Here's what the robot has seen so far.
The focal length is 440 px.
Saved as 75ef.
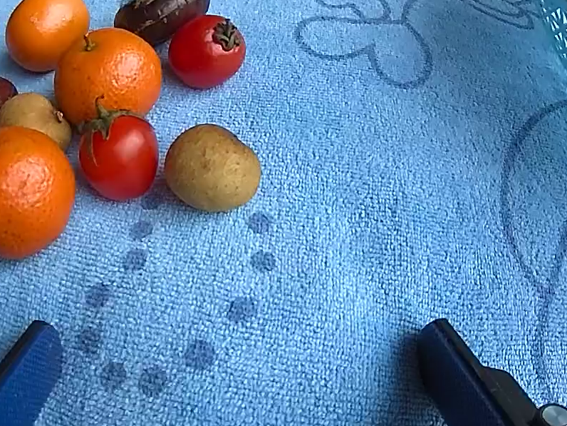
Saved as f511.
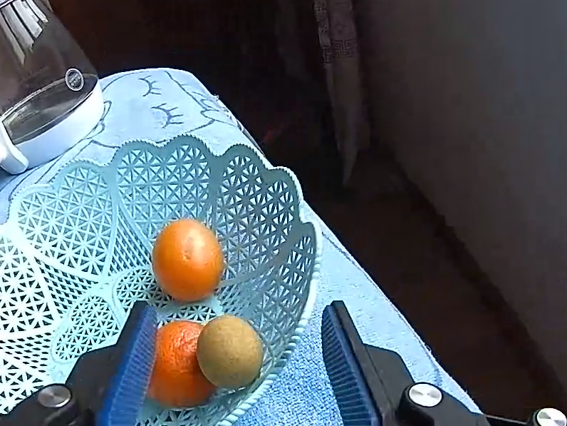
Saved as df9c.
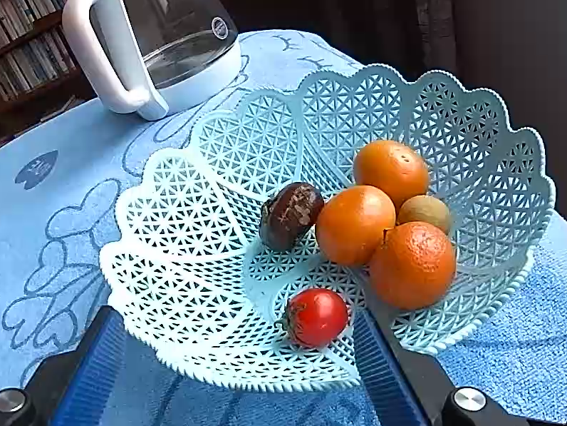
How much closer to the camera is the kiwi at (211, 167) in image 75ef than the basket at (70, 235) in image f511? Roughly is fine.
15cm
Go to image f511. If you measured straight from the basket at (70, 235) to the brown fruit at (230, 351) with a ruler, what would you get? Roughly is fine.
17cm
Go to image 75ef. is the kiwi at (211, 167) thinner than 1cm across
no
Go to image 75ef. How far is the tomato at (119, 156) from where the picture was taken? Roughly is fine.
12cm
